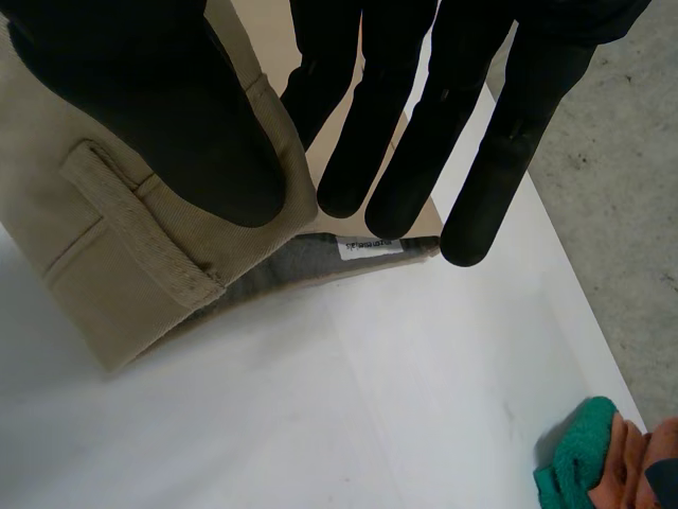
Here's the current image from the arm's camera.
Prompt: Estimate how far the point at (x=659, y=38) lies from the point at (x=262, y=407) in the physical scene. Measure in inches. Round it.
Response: I get 26 inches.

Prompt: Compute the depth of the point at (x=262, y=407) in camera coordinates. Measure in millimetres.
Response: 199 millimetres or so.

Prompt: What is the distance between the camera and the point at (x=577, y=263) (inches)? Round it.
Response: Estimated at 25 inches.

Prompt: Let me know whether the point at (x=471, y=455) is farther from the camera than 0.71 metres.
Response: no

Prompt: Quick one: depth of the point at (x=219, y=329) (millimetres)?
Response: Looks like 200 millimetres.

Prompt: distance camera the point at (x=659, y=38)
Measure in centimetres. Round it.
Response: 54 centimetres from the camera.

